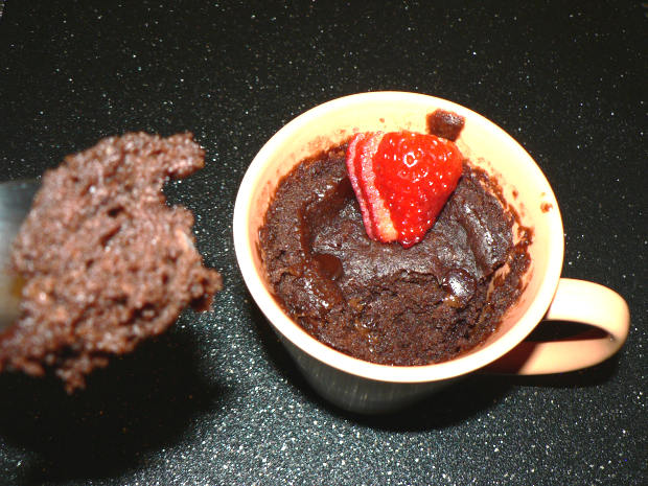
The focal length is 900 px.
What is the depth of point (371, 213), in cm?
26.5
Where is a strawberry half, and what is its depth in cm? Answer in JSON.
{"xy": [401, 182], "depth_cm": 25.5}
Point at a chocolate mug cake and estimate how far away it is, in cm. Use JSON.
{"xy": [391, 274], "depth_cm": 26.8}
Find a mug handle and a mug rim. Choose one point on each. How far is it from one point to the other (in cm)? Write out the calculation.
Mug handle: pixel (576, 346), depth ≈ 25.6 cm
Mug rim: pixel (349, 361), depth ≈ 22.0 cm
Offset across the image ≈ 6.6 cm
Depth offset = 25.6 - 22.0 = 3.6 cm
Straight-line distance = √(offset across the image² + depth offset²) = √(6.6² + 3.6²) = 7.5 cm
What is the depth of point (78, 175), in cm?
20.6
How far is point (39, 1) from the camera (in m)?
0.358
